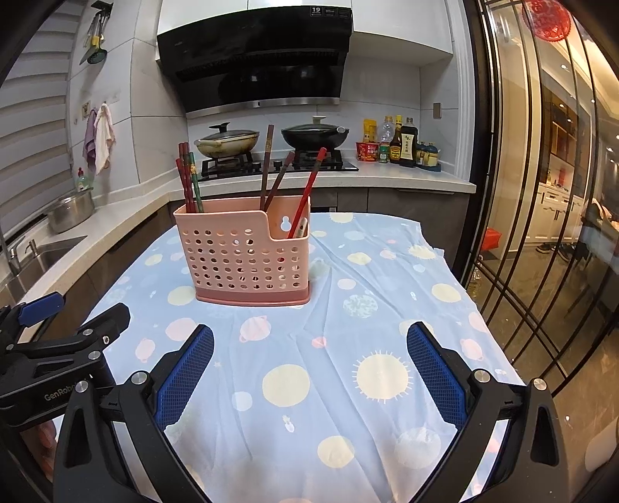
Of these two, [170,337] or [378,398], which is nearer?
[378,398]

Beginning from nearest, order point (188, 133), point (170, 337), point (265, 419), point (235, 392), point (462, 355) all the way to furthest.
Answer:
point (265, 419), point (235, 392), point (462, 355), point (170, 337), point (188, 133)

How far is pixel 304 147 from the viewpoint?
101.2cm

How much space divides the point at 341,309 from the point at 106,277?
0.62m

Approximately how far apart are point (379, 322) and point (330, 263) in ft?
0.53

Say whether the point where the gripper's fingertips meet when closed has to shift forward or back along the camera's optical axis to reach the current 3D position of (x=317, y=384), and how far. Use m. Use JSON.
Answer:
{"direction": "forward", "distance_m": 0.105}

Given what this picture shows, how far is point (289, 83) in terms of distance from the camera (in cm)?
101.3

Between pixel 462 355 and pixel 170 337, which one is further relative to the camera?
pixel 170 337

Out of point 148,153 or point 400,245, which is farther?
point 148,153

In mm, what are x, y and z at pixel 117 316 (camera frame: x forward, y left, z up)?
(114, 125, -36)

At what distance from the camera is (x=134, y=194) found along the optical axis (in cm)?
78.7

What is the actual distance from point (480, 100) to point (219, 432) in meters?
1.32

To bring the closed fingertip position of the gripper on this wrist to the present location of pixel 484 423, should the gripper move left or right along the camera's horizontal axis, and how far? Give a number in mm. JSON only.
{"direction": "right", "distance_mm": 48}

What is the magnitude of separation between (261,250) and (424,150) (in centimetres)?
116.2

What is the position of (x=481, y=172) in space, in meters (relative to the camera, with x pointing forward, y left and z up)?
(0.852, -0.790, 0.407)

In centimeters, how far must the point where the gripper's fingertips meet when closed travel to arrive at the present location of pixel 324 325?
18.9

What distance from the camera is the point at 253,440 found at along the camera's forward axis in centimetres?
17.6

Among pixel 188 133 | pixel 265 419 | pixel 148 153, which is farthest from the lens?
pixel 188 133

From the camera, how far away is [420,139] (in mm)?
1269

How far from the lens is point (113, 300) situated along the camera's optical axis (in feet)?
1.09

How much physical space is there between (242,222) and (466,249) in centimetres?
115.6

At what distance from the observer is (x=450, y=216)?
3.109ft

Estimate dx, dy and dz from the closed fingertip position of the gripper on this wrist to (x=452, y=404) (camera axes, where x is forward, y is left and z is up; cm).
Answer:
(-6.8, -4.8, -1.4)

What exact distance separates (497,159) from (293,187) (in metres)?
0.88

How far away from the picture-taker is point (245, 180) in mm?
840

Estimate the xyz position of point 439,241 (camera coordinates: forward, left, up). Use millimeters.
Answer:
(1013, -602, 87)

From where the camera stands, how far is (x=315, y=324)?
0.31 metres
